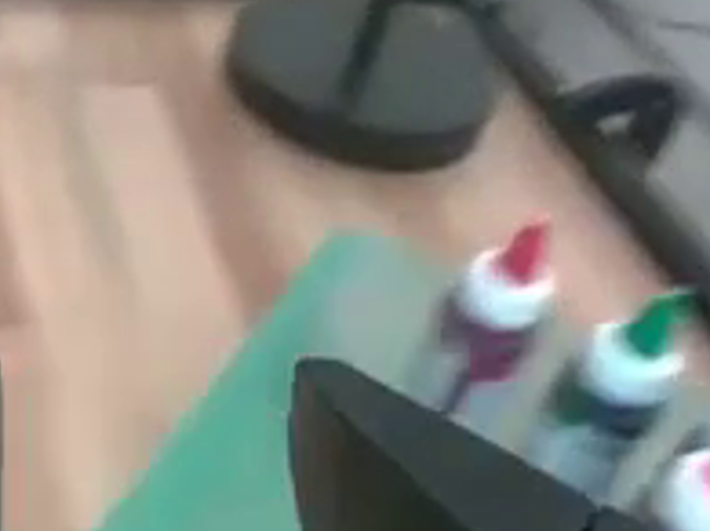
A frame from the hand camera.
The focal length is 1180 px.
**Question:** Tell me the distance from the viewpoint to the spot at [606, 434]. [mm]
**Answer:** About 439 millimetres from the camera.

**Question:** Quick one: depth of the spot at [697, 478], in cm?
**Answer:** 39.5 centimetres, roughly.

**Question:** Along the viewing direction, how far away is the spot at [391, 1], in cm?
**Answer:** About 65.9 centimetres from the camera.

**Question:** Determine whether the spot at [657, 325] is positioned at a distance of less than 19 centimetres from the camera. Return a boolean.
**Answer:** False

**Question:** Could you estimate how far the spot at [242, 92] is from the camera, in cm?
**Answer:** Looks like 65.3 centimetres.

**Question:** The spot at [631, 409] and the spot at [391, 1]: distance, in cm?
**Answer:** About 30.3 centimetres.

